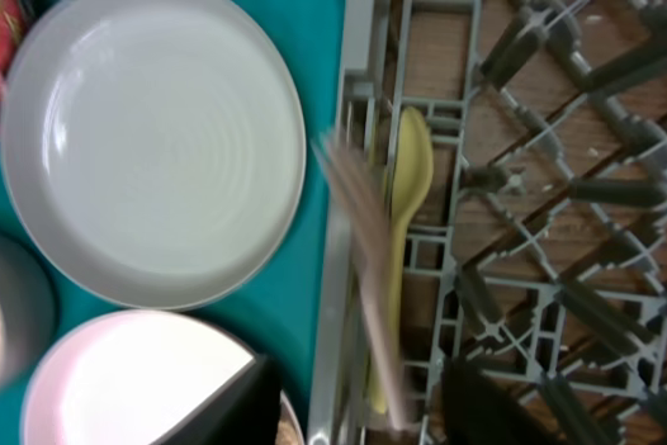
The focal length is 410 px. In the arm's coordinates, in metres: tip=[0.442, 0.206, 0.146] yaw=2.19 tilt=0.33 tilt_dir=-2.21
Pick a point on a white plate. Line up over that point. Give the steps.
White plate: at (154, 126)
Going straight down, the gripper lands at: (383, 279)
Offset right in the picture ≈ -0.141 m
Offset up in the picture ≈ 0.076 m
Picture right, in the arm's axes = (cos(yaw), sin(yaw)) = (cos(2.19), sin(2.19)) = (-0.580, 0.814)
Picture up, in the arm's axes = (-sin(yaw), cos(yaw)) = (-0.814, -0.580)
Move = offset right × picture right + offset up × picture up = -0.141 × (-0.580, 0.814) + 0.076 × (-0.814, -0.580) = (0.020, -0.159) m
New position = tip + move = (0.442, 0.206) + (0.020, -0.159) = (0.462, 0.047) m
Length of the move = √(0.020² + (-0.159)²) = 0.160 m
Already lined up (within 0.02 m)? 0.160 ≥ 0.02, so no
